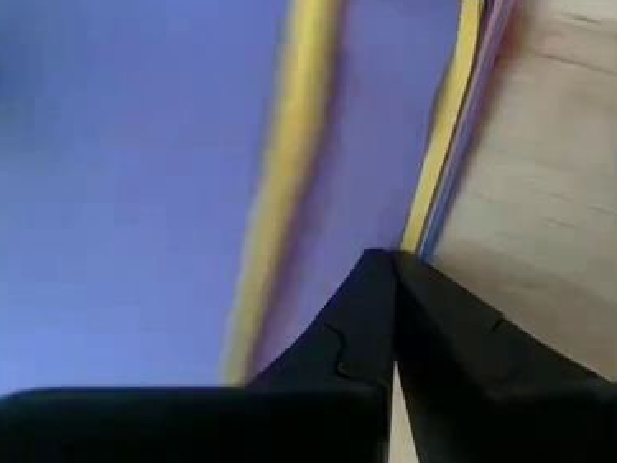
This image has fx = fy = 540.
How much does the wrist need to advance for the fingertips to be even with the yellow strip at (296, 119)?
1.2 inches
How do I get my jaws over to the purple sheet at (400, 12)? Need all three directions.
left by 0.0 inches, then up by 2.0 inches, then forward by 0.9 inches
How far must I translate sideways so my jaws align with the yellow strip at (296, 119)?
left by 0.9 inches
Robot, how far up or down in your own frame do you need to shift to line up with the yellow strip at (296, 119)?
up by 1.0 inches
